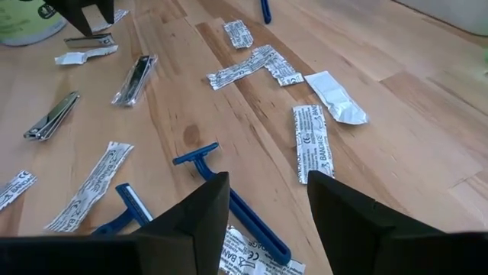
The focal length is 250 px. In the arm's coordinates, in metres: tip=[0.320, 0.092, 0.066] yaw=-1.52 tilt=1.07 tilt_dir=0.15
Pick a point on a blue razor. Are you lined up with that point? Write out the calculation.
Blue razor: at (278, 250)
Going straight down, the gripper lands at: (284, 238)
Gap right in the image: about -0.005 m
Gap up in the image: about -0.010 m
Image right, in the arm's axes = (cos(yaw), sin(yaw)) = (cos(-1.52), sin(-1.52)) = (0.051, -0.999)
Image up, in the arm's axes = (-sin(yaw), cos(yaw)) = (0.999, 0.051)
Move = gap right * image right + gap up * image up = -0.005 * (0.051, -0.999) + (-0.010) * (0.999, 0.051) = (-0.010, 0.004) m
New position = tip + move = (0.320, 0.092) + (-0.010, 0.004) = (0.310, 0.096) m
Distance to move = sqrt((-0.010)^2 + 0.004^2) = 0.011 m
Lined up (within 0.02 m)? 0.011 < 0.02, so yes
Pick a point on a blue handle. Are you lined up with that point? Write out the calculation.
Blue handle: at (268, 21)
Going straight down, the gripper lands at: (284, 238)
Gap right in the image: about 0.005 m (measured in the arm's xy plane; from this camera angle, the point appears left of the landing spot)
Gap up in the image: about 0.307 m
Image right, in the arm's axes = (cos(yaw), sin(yaw)) = (cos(-1.52), sin(-1.52)) = (0.051, -0.999)
Image up, in the arm's axes = (-sin(yaw), cos(yaw)) = (0.999, 0.051)
Move = gap right * image right + gap up * image up = 0.005 * (0.051, -0.999) + 0.307 * (0.999, 0.051) = (0.307, 0.011) m
New position = tip + move = (0.320, 0.092) + (0.307, 0.011) = (0.627, 0.103) m
Distance to move = sqrt(0.307^2 + 0.011^2) = 0.307 m
Lined up (within 0.02 m)? 0.307 >= 0.02, so no
